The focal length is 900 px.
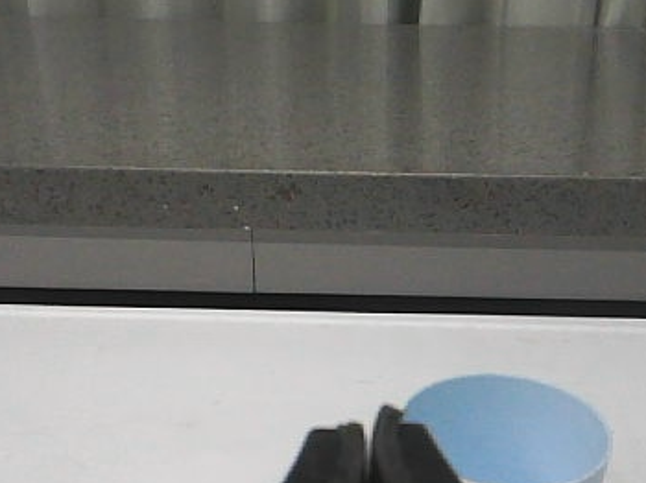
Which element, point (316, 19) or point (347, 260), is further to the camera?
point (316, 19)

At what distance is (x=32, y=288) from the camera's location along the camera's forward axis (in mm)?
618

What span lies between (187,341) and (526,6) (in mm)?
740

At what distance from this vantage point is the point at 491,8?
1.147 metres

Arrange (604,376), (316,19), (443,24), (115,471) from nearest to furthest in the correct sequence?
(115,471) → (604,376) → (443,24) → (316,19)

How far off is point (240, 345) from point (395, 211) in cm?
12.6

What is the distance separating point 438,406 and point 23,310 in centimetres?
34.3

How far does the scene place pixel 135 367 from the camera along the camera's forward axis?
0.527 m

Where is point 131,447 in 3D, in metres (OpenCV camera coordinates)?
(-0.095, 0.102, 0.452)

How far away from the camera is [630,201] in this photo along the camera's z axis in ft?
1.782

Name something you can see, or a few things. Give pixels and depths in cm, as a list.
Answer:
- plain light blue plastic tumbler (523, 461): 35.8 cm
- white table (13, 482): 42.9 cm

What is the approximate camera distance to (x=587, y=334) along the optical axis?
21.82 inches

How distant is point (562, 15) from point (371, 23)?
233 millimetres

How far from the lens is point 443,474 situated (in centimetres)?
10.2

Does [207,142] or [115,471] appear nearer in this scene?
[115,471]

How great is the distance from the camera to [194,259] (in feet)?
1.961

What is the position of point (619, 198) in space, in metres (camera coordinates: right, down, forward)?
(0.179, -0.026, 0.543)

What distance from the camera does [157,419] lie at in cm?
47.5
